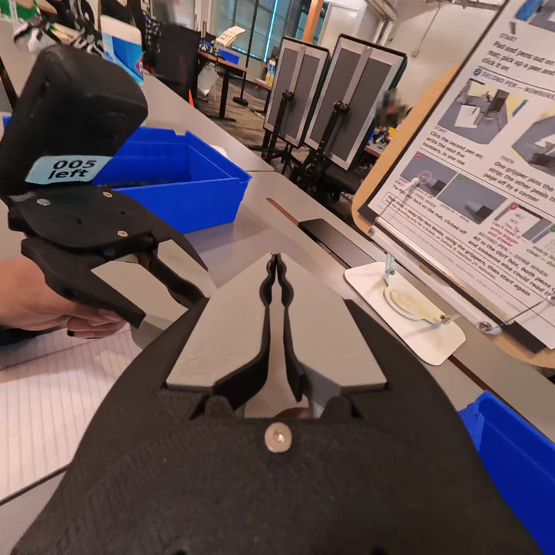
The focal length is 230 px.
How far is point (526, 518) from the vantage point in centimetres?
23.1

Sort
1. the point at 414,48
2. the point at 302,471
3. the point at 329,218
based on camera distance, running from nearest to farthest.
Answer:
the point at 302,471 < the point at 329,218 < the point at 414,48

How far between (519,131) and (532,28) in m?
0.10

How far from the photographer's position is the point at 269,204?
1.992ft

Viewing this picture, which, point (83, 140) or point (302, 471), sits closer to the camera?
point (302, 471)

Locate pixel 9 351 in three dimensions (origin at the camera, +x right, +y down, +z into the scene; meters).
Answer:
(-0.255, 0.070, 0.221)

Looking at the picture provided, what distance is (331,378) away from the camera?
0.07 m

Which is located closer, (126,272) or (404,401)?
(404,401)

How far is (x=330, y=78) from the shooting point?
0.78 meters

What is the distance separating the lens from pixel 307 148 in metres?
3.96

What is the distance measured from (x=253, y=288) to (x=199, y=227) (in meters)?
0.37

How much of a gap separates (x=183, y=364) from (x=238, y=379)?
0.02 metres

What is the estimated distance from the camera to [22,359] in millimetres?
219

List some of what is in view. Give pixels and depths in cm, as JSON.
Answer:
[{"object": "instruction board", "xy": [480, 180], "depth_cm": 28.7}, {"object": "notepad", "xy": [45, 390], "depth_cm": 20.7}]

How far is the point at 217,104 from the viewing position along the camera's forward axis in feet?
14.54

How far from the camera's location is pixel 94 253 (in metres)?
0.14

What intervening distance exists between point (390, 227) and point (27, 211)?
1.301 ft

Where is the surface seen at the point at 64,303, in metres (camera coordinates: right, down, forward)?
(-0.136, 0.017, 0.149)
